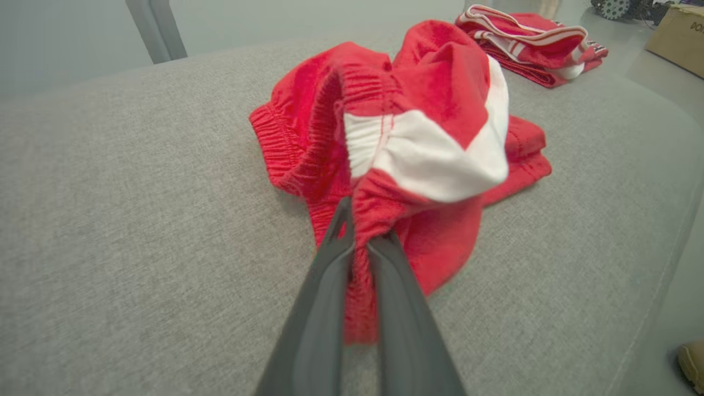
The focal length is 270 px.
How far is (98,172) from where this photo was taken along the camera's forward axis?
0.540ft

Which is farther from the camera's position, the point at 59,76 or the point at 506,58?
the point at 59,76

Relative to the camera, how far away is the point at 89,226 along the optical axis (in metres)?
0.138

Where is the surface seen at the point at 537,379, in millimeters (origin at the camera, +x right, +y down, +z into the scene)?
(84, 90, 118)

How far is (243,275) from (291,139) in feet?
0.253

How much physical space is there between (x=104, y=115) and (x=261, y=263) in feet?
0.656

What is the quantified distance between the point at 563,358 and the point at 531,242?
6.1cm

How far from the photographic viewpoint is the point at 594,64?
1.167 feet

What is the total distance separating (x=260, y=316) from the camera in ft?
0.384

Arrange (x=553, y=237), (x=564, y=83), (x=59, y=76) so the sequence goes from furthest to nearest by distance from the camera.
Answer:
(x=59, y=76) > (x=564, y=83) > (x=553, y=237)

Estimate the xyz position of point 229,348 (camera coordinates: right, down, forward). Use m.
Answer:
(-0.052, 0.068, 0.108)

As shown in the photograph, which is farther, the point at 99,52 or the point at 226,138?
the point at 99,52

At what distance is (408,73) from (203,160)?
143mm

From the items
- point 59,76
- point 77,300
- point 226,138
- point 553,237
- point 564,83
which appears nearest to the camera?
point 77,300

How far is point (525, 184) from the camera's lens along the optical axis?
18.0 cm

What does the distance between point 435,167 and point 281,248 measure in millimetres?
92

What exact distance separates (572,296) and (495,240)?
0.050 metres

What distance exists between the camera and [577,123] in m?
0.251

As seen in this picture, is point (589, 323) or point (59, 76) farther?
point (59, 76)

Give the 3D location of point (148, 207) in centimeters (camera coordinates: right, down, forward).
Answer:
(-11.8, 1.2, 14.9)

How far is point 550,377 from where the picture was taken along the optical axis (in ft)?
0.392

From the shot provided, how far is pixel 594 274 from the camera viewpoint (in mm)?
155

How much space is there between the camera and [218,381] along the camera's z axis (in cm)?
10.1
